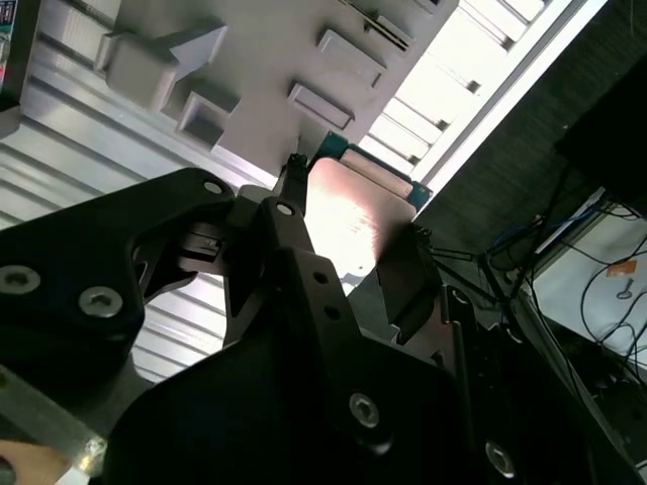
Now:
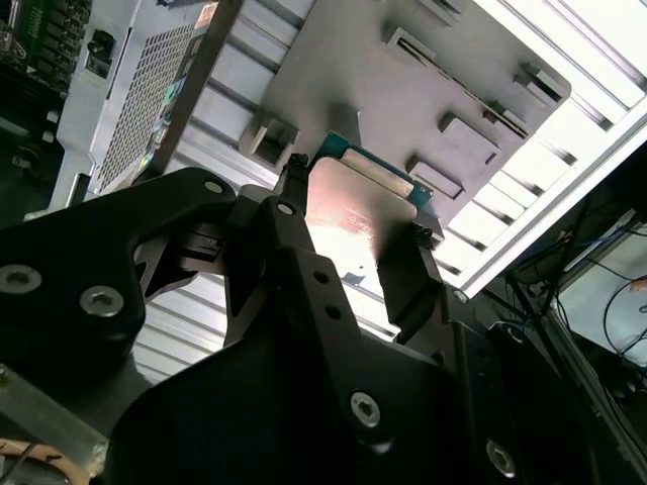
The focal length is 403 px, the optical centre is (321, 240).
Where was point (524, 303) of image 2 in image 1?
[494, 287]
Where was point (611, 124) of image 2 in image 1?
[513, 43]
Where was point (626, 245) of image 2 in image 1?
[601, 226]
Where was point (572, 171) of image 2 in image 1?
[477, 100]
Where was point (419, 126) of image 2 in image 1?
[295, 45]
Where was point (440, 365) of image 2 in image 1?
on the gripper
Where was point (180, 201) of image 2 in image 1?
on the gripper
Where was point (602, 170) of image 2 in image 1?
[509, 99]
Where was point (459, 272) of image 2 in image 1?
hidden
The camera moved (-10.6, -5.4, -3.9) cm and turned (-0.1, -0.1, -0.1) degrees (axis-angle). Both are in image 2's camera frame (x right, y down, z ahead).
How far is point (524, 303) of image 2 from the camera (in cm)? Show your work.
In image 1: (494, 287)
Lens distortion: small
With the camera's turn undone = (494, 287) rotated by (0.1, 0.1, 0.1) degrees = (495, 287)
Disparity in x = 495 - 524 = -29 px
Pixels from centre = 495 - 321 = 174 px
Depth = (focal length * move right - pixels from centre * move ahead) / disparity = (403 * (-10.6) - 174 * (-3.9)) / (-29) = (-4271.8 - (-678.6)) / (-29) = -3593.2 / (-29) = 123.9 cm
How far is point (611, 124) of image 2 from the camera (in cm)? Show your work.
In image 1: (513, 43)
Lens distortion: small
With the camera's turn undone = (513, 43) rotated by (0.1, 0.1, 0.1) degrees = (514, 42)
Disparity in x = 514 - 611 = -97 px
Pixels from centre = 514 - 321 = 193 px
Depth = (focal length * move right - pixels from centre * move ahead) / disparity = (403 * (-10.6) - 193 * (-3.9)) / (-97) = (-4271.8 - (-752.7)) / (-97) = -3519.1 / (-97) = 36.3 cm
